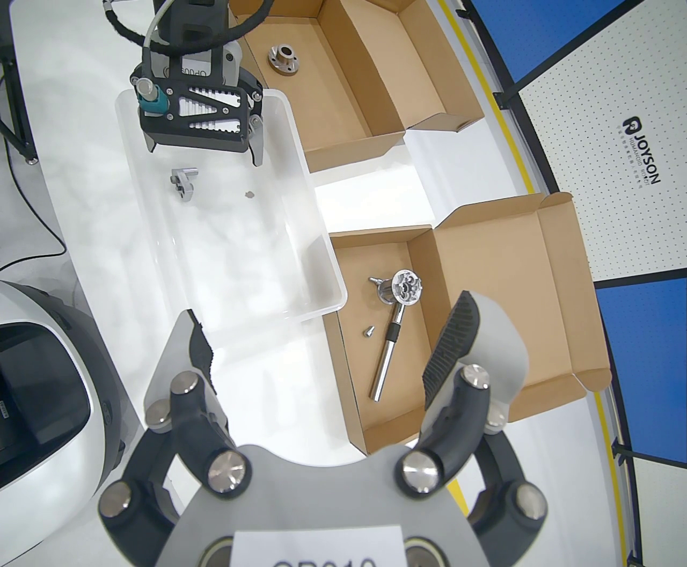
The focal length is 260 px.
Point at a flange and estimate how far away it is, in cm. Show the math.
Pixel: (282, 58)
Edges: (276, 46), (291, 75)
Apparent size = √((291 - 276)² + (75 - 46)²) = 33 px
True size ≈ 5.4 cm
Distance = focal length × true size / apparent size = 260 × 5.4 / 33 = 42.5 cm
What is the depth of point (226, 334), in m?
0.360
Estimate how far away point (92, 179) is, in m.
0.321
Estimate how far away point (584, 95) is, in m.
1.161
